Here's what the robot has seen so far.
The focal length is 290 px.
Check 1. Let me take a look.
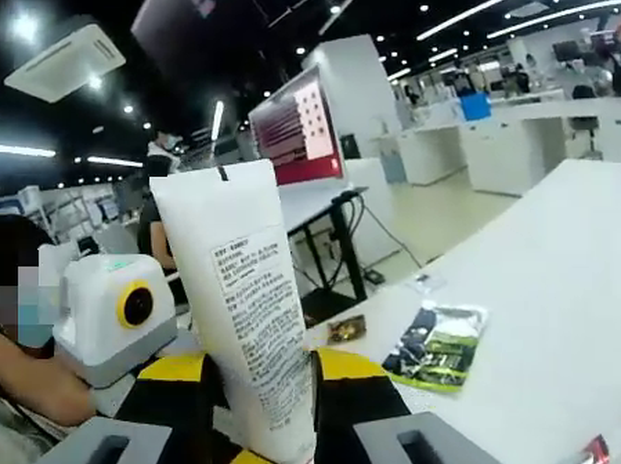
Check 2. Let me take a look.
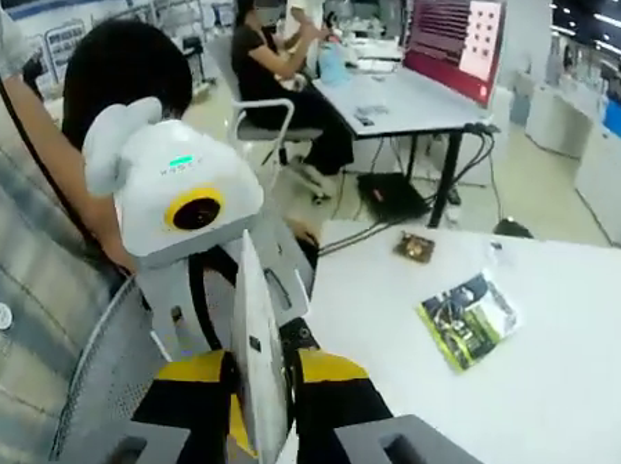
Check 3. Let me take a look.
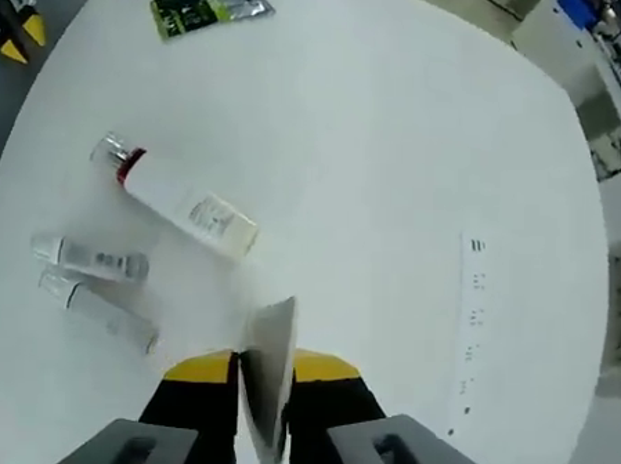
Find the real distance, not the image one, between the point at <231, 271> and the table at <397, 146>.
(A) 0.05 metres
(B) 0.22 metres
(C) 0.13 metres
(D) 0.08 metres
B

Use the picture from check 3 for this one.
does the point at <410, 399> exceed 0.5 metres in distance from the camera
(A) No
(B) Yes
A

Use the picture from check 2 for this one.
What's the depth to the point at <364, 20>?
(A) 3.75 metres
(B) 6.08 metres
A

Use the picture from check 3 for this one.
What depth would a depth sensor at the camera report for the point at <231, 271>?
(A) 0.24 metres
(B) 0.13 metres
A

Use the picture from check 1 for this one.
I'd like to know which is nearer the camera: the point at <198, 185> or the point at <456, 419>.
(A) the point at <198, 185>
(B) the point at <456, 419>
A

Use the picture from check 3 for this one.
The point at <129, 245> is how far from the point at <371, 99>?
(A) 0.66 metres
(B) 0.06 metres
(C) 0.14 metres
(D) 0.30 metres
D

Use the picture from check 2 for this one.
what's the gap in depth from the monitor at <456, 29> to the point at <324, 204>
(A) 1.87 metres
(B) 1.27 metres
B

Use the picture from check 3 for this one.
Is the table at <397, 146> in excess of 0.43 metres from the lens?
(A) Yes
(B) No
B

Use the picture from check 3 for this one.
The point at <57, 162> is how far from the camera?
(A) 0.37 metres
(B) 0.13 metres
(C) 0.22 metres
C

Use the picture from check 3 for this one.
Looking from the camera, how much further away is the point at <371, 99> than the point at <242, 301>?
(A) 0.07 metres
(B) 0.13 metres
A

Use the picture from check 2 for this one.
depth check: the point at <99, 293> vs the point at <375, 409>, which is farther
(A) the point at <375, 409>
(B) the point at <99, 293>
B

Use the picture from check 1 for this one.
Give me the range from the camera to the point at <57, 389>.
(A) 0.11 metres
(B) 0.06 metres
A

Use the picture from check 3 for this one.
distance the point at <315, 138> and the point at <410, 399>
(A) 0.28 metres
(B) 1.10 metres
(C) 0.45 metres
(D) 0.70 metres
A

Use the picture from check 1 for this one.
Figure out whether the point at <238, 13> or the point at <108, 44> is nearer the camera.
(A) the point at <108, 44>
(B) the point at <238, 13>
B

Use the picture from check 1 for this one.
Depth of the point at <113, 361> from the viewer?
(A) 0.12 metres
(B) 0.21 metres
A

